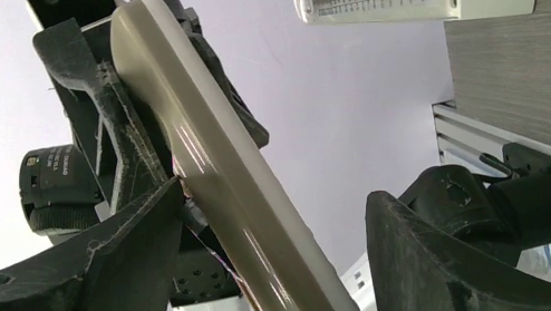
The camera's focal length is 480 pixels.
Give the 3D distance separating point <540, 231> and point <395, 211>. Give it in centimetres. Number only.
33.9
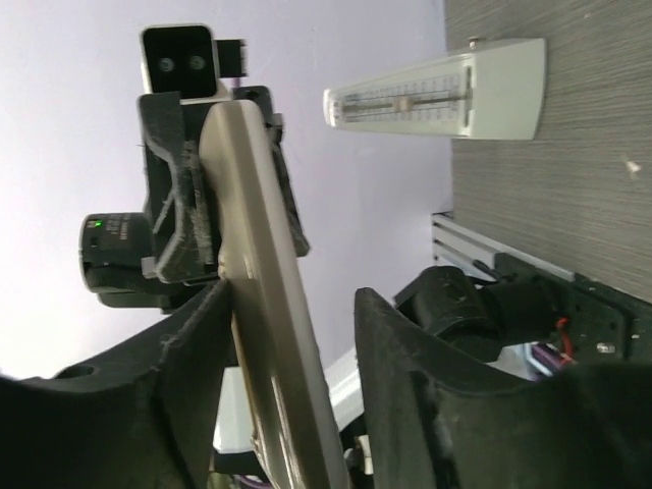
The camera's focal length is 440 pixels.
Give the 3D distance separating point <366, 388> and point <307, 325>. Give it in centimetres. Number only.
2.4
